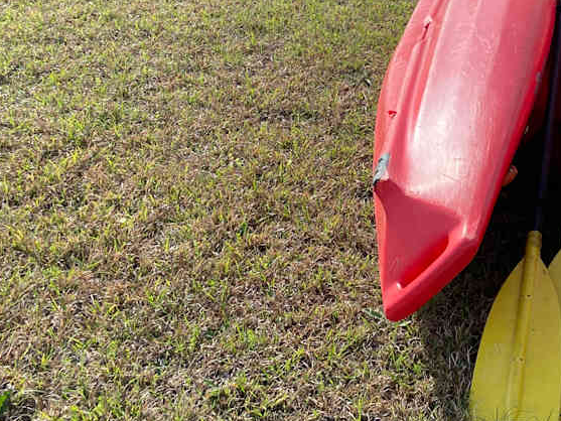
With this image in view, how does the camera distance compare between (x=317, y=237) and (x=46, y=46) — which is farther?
(x=46, y=46)

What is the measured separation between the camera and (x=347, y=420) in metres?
2.23

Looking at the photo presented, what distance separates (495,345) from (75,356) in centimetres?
123

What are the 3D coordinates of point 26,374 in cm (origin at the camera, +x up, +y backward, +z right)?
(-46, -247, -71)

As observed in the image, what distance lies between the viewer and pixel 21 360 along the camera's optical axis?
2.52m

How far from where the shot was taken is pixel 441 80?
2.50 meters

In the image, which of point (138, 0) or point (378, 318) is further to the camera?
point (138, 0)

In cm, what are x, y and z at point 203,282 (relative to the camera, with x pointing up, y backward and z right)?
(-23, -274, -24)

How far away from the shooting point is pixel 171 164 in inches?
132

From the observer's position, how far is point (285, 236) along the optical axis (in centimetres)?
292

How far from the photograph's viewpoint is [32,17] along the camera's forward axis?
477 cm

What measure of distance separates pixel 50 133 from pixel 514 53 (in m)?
2.11

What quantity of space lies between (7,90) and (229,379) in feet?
7.46

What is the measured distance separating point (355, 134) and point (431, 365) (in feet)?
4.54

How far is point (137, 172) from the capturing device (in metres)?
3.32

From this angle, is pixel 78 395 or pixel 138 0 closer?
pixel 78 395

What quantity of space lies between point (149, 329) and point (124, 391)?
24cm

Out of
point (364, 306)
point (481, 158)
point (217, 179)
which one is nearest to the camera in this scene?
point (481, 158)

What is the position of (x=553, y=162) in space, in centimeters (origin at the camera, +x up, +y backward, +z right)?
(17, -274, 98)

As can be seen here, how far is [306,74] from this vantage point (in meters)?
3.99

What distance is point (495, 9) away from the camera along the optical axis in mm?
2700

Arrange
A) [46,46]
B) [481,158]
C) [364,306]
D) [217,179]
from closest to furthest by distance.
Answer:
[481,158] → [364,306] → [217,179] → [46,46]

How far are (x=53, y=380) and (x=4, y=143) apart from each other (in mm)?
1481
